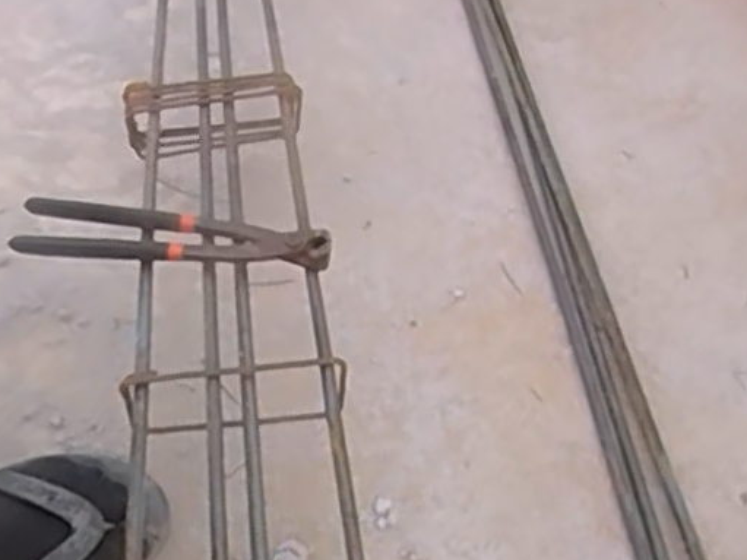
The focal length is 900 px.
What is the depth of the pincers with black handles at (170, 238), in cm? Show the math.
Opposite edges: (11, 238), (330, 257)
True size ≈ 24.2 cm
Size in pixels = √((330 − 11)² + (257 − 238)²) = 320 px
Distance = focal length × true size / size in pixels = 900 × 24.2 / 320 = 68.1 cm
